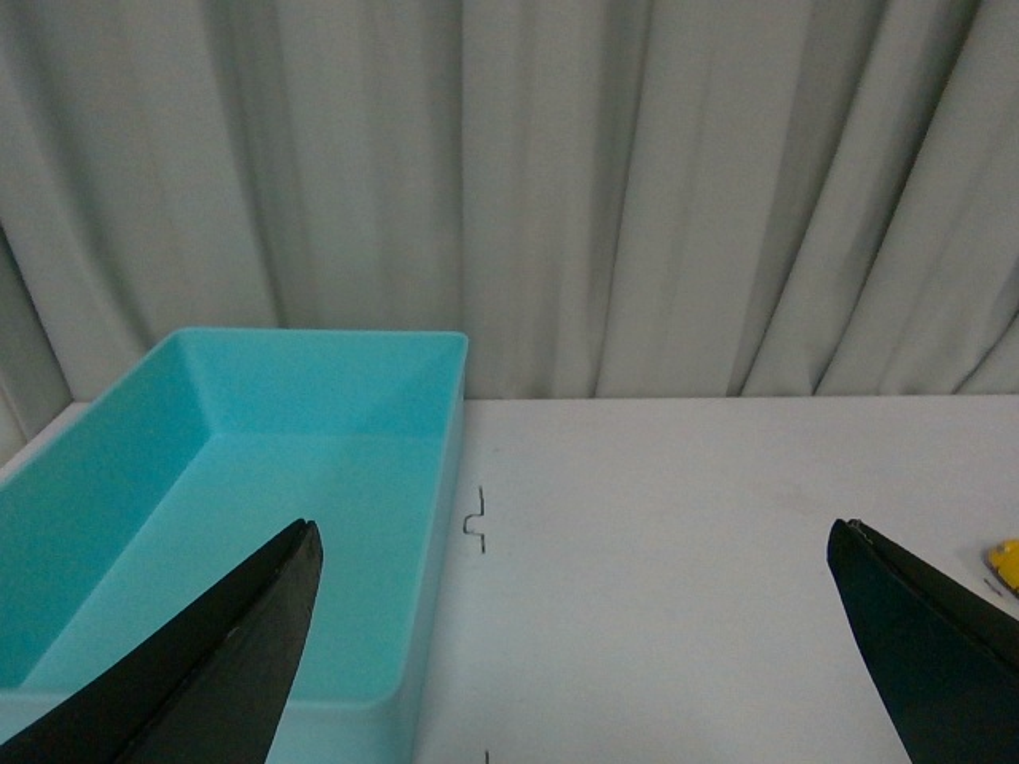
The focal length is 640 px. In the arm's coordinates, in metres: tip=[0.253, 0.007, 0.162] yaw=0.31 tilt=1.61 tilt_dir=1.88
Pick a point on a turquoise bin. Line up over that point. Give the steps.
Turquoise bin: pixel (239, 526)
Spot straight below the gripper: below the image
Offset right in the image ≈ -0.196 m
Offset up in the image ≈ 0.281 m
Image right, in the arm's axes = (cos(yaw), sin(yaw)) = (cos(0.31), sin(0.31)) = (0.952, 0.305)
Image up, in the arm's axes = (-sin(yaw), cos(yaw)) = (-0.305, 0.952)
Move = offset right × image right + offset up × image up = -0.196 × (0.952, 0.305) + 0.281 × (-0.305, 0.952) = (-0.272, 0.208) m
Target = tip + move = (0.253, 0.007) + (-0.272, 0.208) = (-0.019, 0.215) m
Length of the move = √((-0.272)² + 0.208²) = 0.342 m
Lined up to begin with (within 0.02 m)? 0.342 ≥ 0.02, so no
